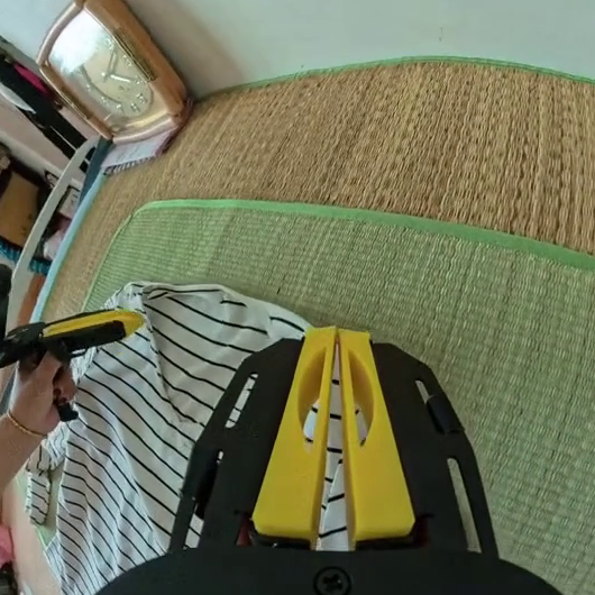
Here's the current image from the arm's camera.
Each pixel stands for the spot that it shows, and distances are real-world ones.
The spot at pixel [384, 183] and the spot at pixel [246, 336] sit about 7.4 in from each other.
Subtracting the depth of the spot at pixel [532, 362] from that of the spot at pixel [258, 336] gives 4.2 in.
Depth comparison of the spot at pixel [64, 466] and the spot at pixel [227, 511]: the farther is the spot at pixel [64, 466].
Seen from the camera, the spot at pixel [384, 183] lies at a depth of 10.8 in.
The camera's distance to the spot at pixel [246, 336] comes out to 11.0 in.
